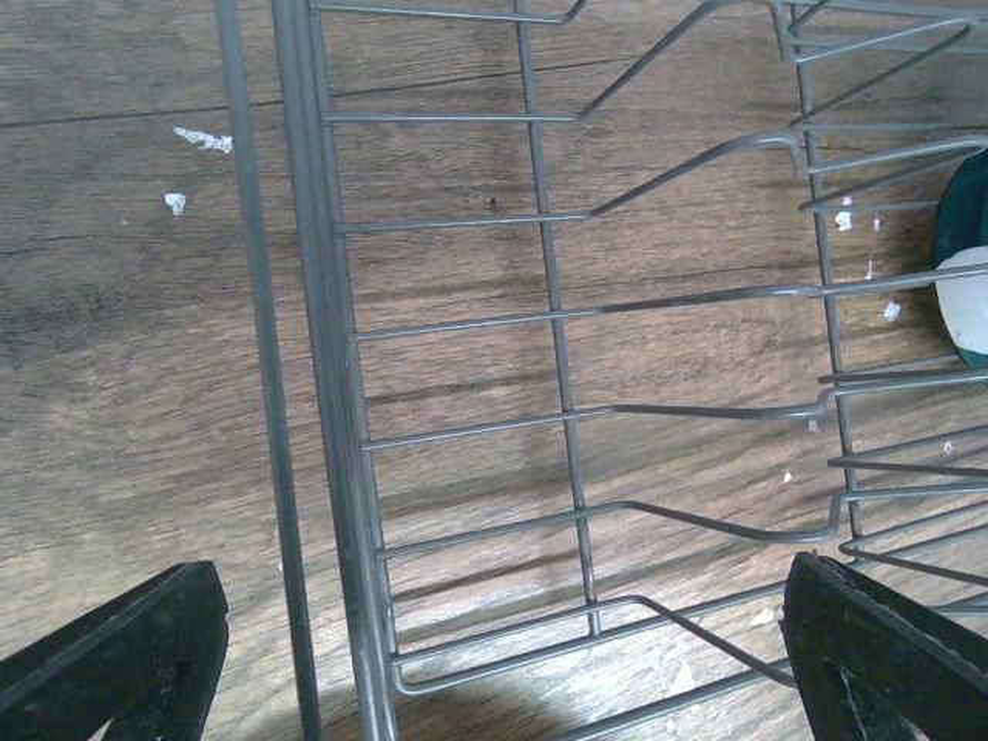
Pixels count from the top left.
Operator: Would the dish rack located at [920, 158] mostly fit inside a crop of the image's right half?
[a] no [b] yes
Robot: [b]
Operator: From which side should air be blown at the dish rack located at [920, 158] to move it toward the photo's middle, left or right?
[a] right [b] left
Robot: [a]
